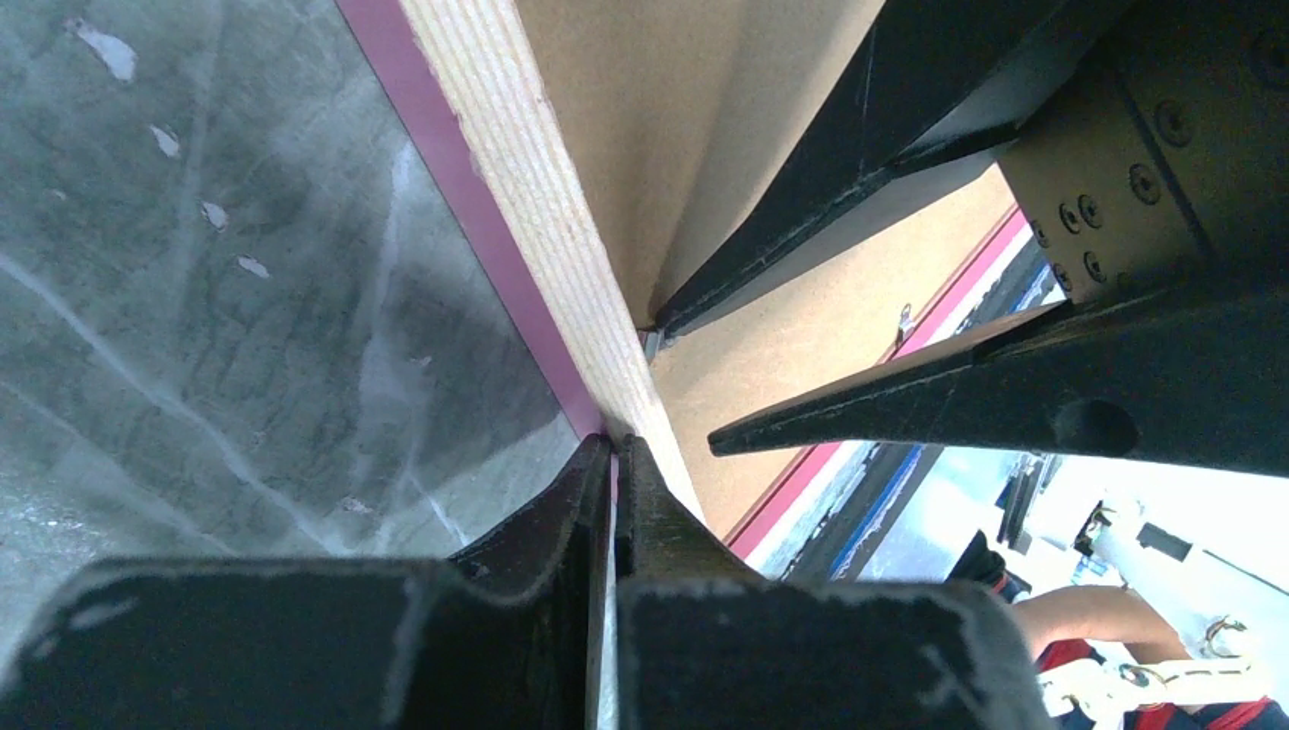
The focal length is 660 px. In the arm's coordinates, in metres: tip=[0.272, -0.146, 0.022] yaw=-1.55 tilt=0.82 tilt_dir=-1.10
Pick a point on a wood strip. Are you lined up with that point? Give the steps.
Wood strip: pixel (471, 38)
Going straight down, the gripper lands at: (576, 418)
Error right in the picture ≈ -0.028 m
Error up in the picture ≈ 0.086 m
Picture right, in the arm's axes = (cos(yaw), sin(yaw)) = (cos(-1.55), sin(-1.55)) = (0.021, -1.000)
Picture up, in the arm's axes = (-sin(yaw), cos(yaw)) = (1.000, 0.021)
Move = error right × picture right + error up × picture up = -0.028 × (0.021, -1.000) + 0.086 × (1.000, 0.021) = (0.085, 0.030) m
New position = tip + move = (0.272, -0.146) + (0.085, 0.030) = (0.357, -0.116) m
Distance to move = √(0.085² + 0.030²) = 0.090 m
Lined up (within 0.02 m)? 0.090 ≥ 0.02, so no
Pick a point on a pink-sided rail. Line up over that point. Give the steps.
Pink-sided rail: pixel (785, 490)
Going straight down, the gripper lands at: (576, 418)
Error right in the picture ≈ 0.093 m
Error up in the picture ≈ -0.079 m
Picture right, in the arm's axes = (cos(yaw), sin(yaw)) = (cos(-1.55), sin(-1.55)) = (0.021, -1.000)
Picture up, in the arm's axes = (-sin(yaw), cos(yaw)) = (1.000, 0.021)
Move = error right × picture right + error up × picture up = 0.093 × (0.021, -1.000) + (-0.079) × (1.000, 0.021) = (-0.077, -0.095) m
New position = tip + move = (0.272, -0.146) + (-0.077, -0.095) = (0.195, -0.241) m
Distance to move = √((-0.077)² + (-0.095)²) = 0.122 m
Already lined up (within 0.02 m)? 0.122 ≥ 0.02, so no
